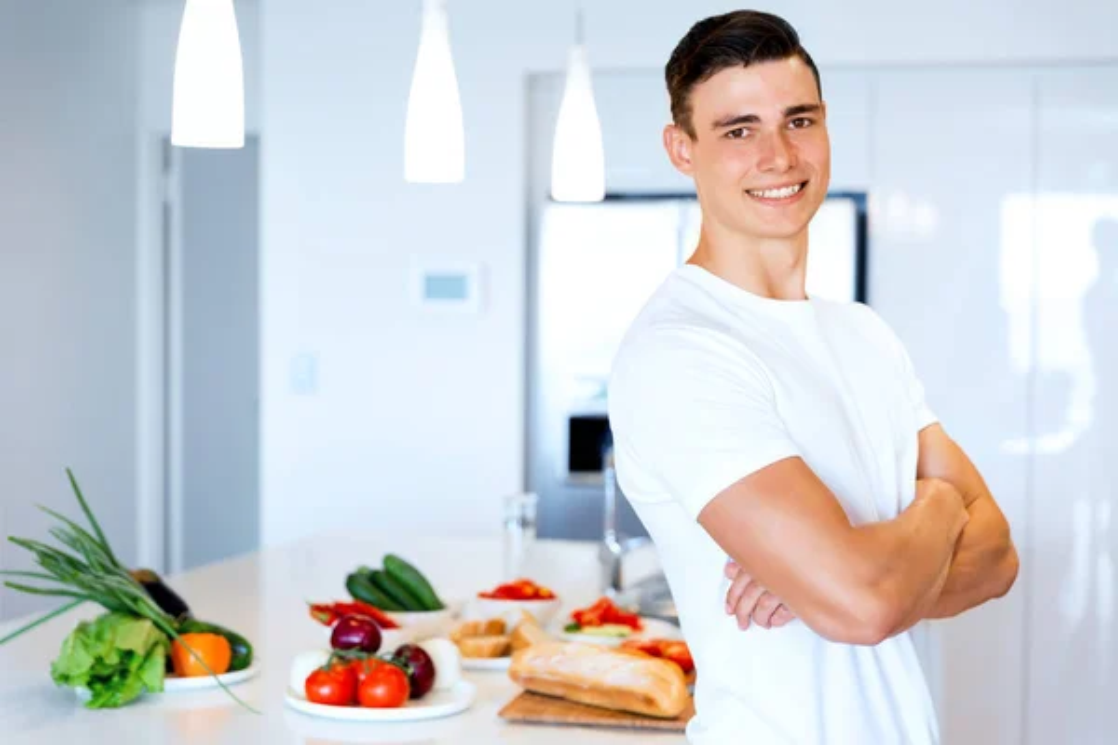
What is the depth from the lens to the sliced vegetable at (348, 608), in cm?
240.8
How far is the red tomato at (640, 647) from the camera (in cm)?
226.6
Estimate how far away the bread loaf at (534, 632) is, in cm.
240.8
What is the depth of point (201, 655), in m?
2.193
